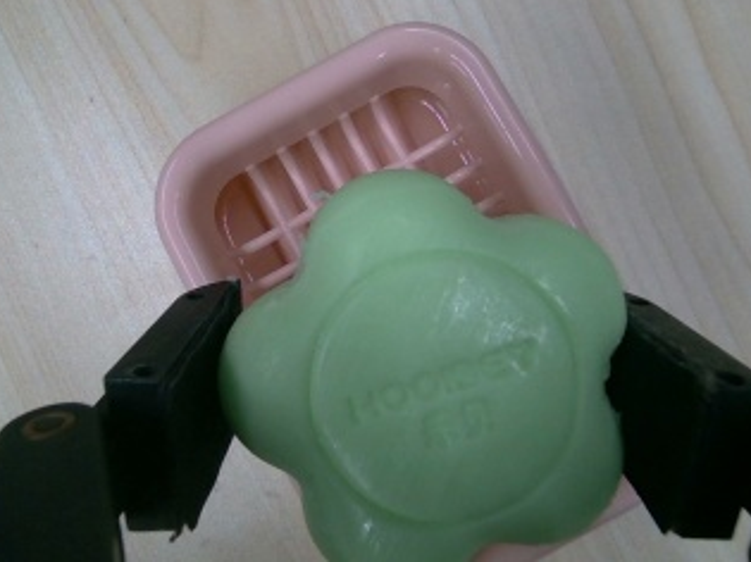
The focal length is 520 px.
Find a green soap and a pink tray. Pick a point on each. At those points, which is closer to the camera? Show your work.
Green soap: at (416, 365), depth: about 6.9 cm
Pink tray: at (401, 105), depth: about 13.6 cm
Comparison: 6.9 < 13.6
Closer to the camera: green soap
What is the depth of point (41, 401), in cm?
14.9
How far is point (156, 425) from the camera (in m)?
0.066
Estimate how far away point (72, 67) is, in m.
0.149
